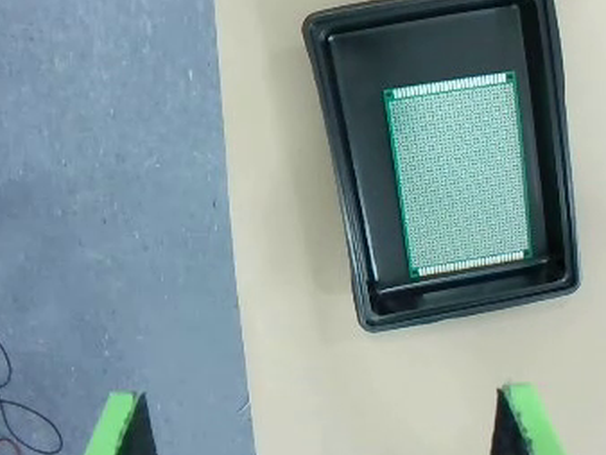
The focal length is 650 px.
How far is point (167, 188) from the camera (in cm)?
132.1
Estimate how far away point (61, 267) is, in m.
1.38
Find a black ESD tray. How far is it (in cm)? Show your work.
Pixel: (479, 29)
Endpoints: (336, 173), (565, 131)
Span in the image = sqrt((565 - 336)^2 + (173 - 131)^2) = 233 px
Actual span: about 13.3 cm
Depth = focal length * actual span / span in the image = 650 * 13.3 / 233 = 37.1 cm
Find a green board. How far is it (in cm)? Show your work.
Pixel: (456, 131)
Endpoints: (449, 82), (475, 268)
Span in the image = sqrt((475 - 449)^2 + (268 - 82)^2) = 188 px
Actual span: about 11.9 cm
Depth = focal length * actual span / span in the image = 650 * 11.9 / 188 = 41.1 cm
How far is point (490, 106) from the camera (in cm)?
37.3
